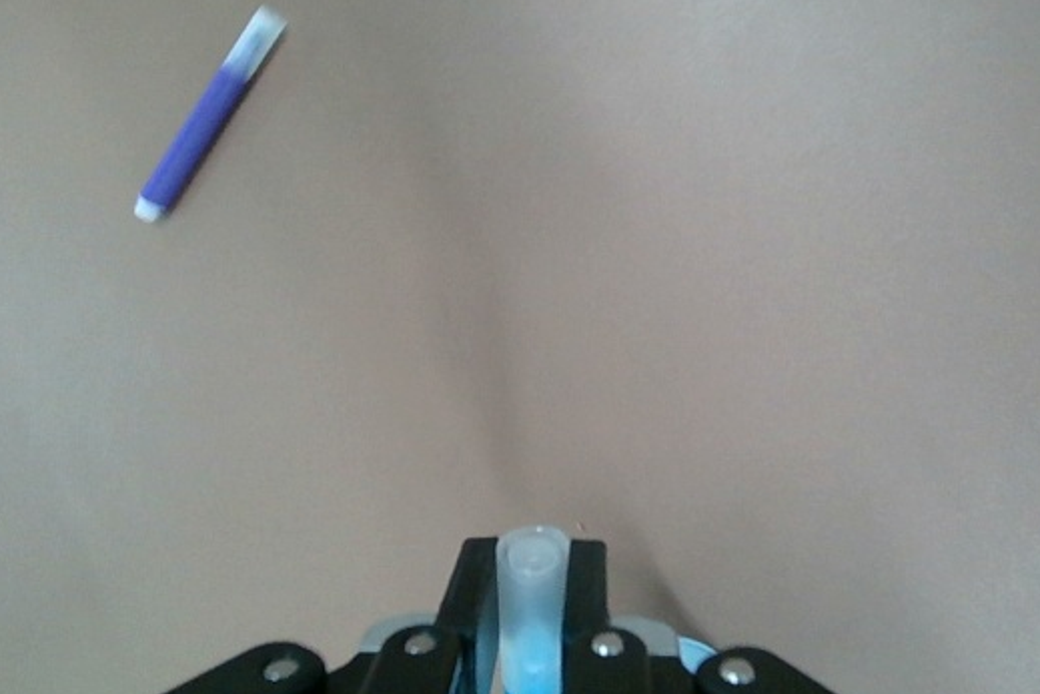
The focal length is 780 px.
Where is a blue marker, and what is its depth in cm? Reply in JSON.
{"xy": [231, 83], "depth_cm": 41.2}
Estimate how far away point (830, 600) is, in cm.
35.2
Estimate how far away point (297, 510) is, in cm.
42.3
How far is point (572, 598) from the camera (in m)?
0.134
